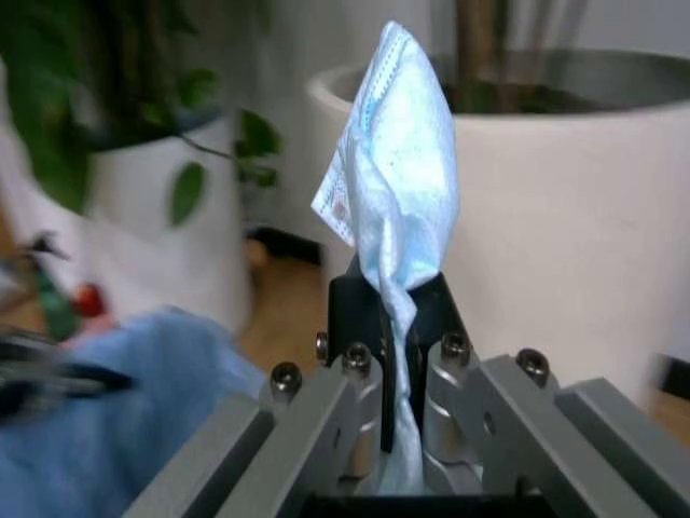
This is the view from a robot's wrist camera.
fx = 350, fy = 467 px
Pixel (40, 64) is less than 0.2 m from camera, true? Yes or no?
no
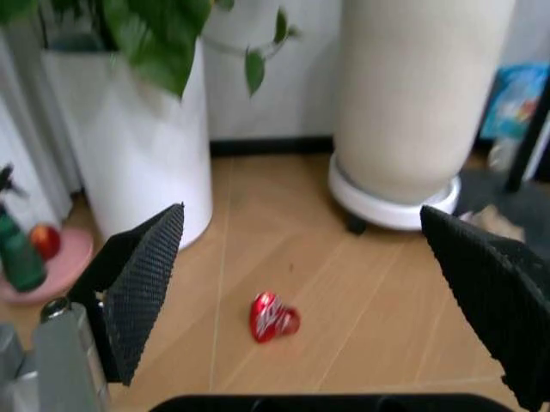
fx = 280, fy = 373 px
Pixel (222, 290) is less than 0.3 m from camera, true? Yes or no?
no
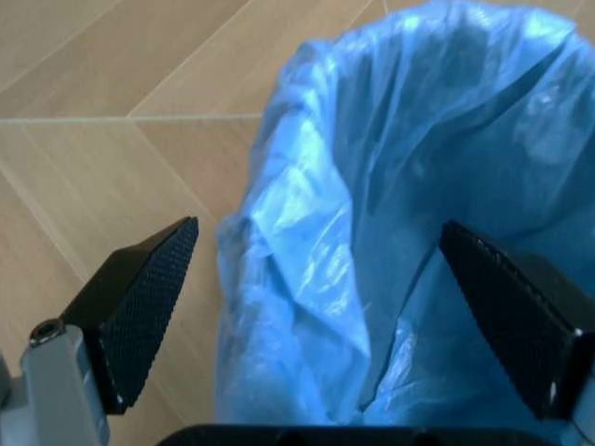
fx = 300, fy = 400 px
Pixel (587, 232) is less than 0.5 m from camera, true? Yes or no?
yes
